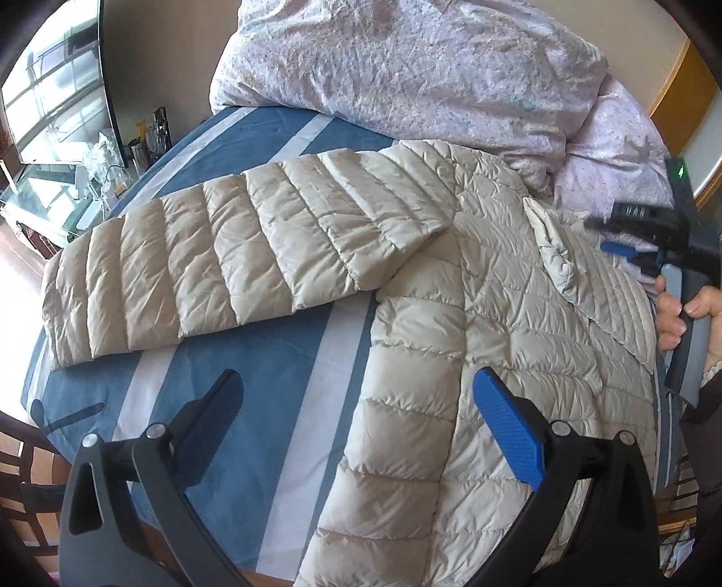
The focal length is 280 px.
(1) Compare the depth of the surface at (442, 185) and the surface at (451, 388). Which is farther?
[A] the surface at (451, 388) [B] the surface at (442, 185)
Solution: B
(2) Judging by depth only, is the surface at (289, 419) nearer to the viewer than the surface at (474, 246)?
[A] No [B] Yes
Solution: B
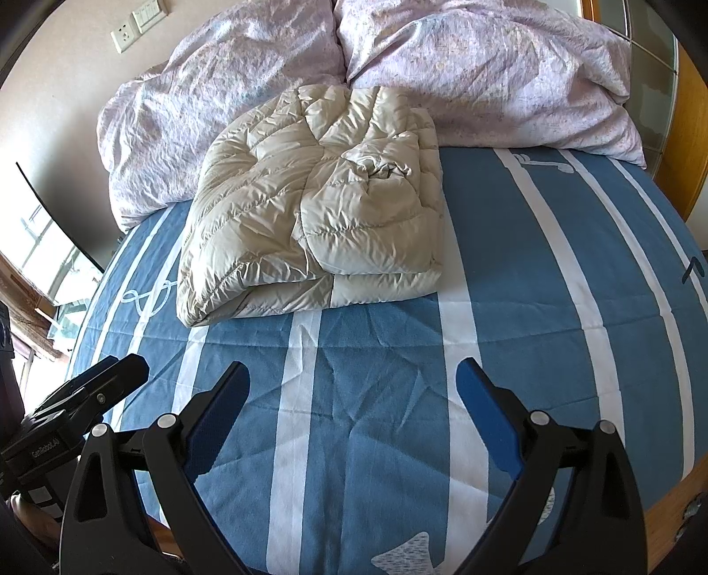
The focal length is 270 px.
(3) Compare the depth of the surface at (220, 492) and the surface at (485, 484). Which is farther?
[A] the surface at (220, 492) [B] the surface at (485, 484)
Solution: A
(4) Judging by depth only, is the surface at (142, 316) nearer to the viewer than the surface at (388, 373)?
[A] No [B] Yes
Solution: A
